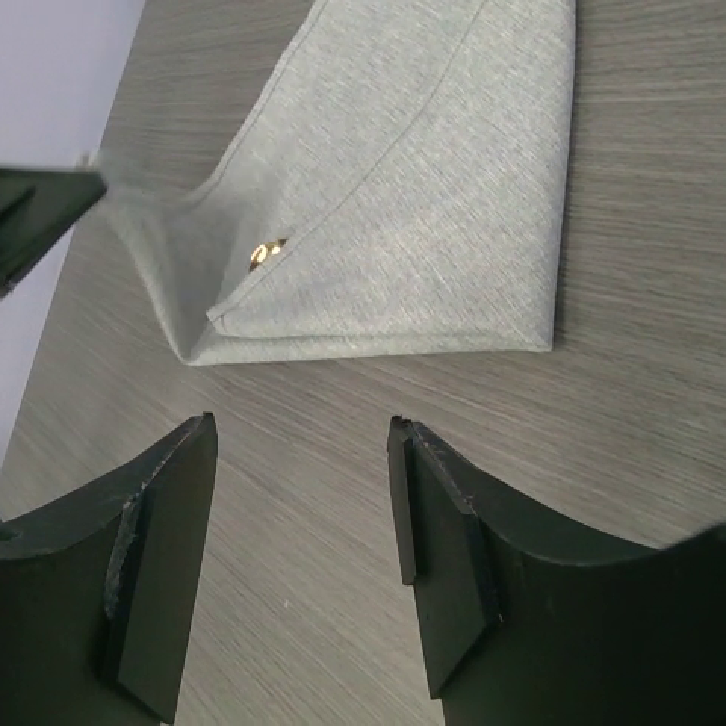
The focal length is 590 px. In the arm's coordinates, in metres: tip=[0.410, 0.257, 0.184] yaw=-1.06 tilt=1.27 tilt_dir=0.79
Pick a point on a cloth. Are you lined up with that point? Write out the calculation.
Cloth: at (400, 147)
Spot straight below the gripper: (551, 481)
Offset right in the picture ~ -0.064 m
Offset up in the picture ~ 0.201 m
Picture right, in the arm's axes = (cos(yaw), sin(yaw)) = (cos(-1.06), sin(-1.06)) = (0.489, -0.872)
Picture up, in the arm's axes = (-sin(yaw), cos(yaw)) = (0.872, 0.489)
Move = offset right * picture right + offset up * picture up = -0.064 * (0.489, -0.872) + 0.201 * (0.872, 0.489) = (0.144, 0.154) m
New position = tip + move = (0.410, 0.257) + (0.144, 0.154) = (0.554, 0.411) m
Length of the move = sqrt(0.144**2 + 0.154**2) = 0.211 m
Lined up (within 0.02 m)? 0.211 >= 0.02, so no
